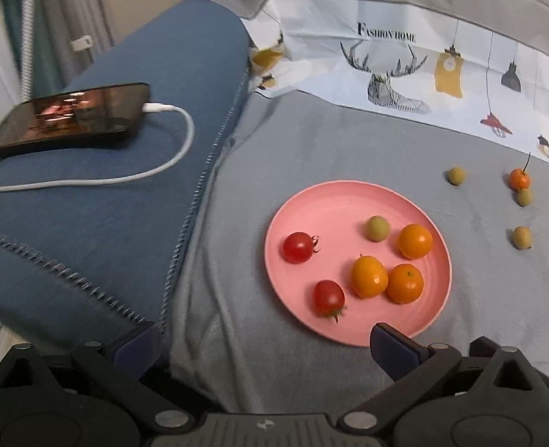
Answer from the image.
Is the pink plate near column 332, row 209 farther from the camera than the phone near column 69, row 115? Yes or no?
Yes

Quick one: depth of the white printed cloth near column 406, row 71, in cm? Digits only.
56.8

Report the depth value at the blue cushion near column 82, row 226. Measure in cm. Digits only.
18.8

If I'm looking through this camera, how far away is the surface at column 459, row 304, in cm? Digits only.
29.7

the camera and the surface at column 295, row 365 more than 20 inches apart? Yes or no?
No

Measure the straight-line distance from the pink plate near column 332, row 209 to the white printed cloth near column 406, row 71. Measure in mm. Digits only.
415

